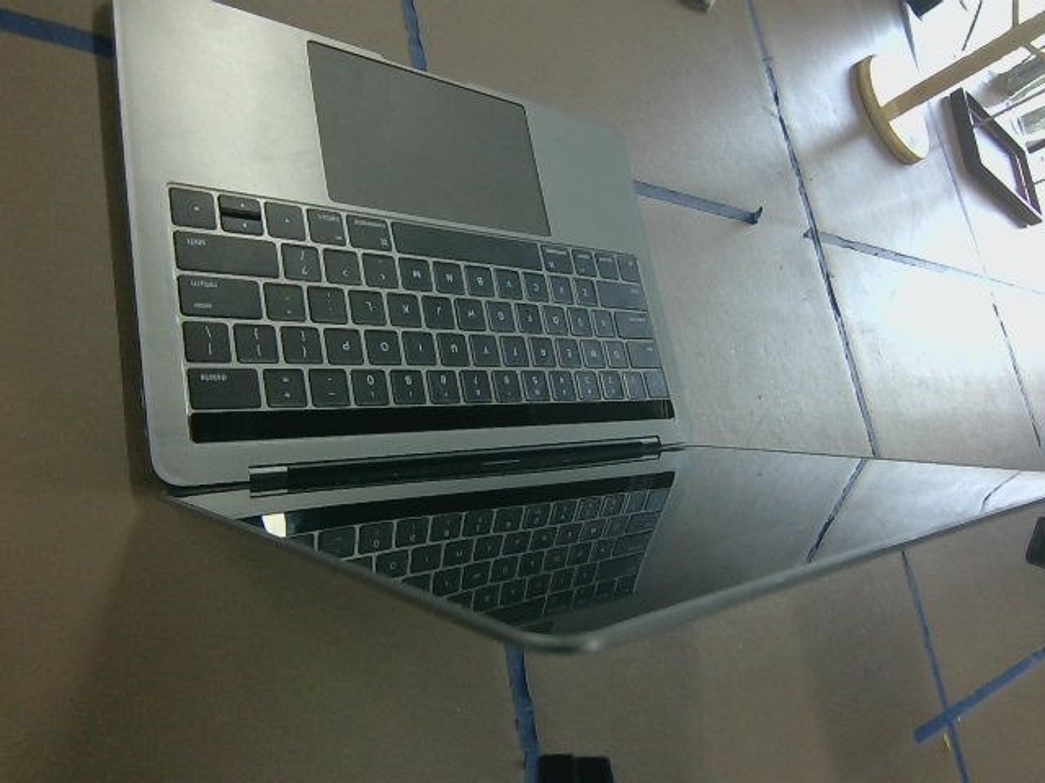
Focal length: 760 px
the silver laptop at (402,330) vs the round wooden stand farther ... the round wooden stand
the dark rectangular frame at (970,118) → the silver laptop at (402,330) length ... 100 cm
